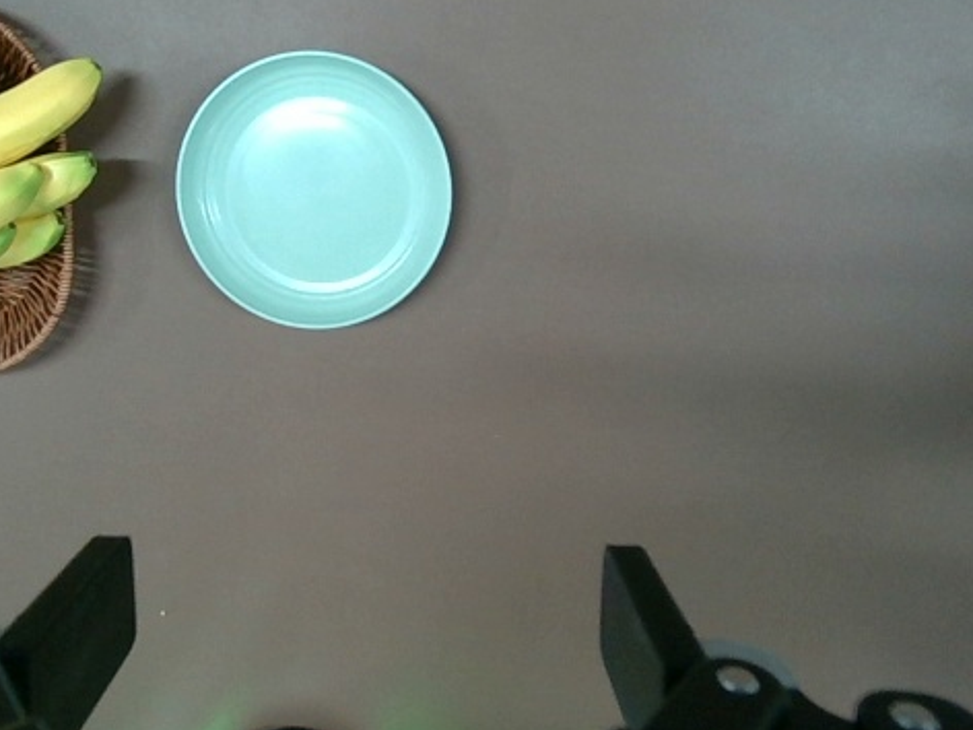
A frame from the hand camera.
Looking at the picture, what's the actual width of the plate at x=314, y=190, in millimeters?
To fit around the plate at x=314, y=190, the fingers should spread 198 mm.

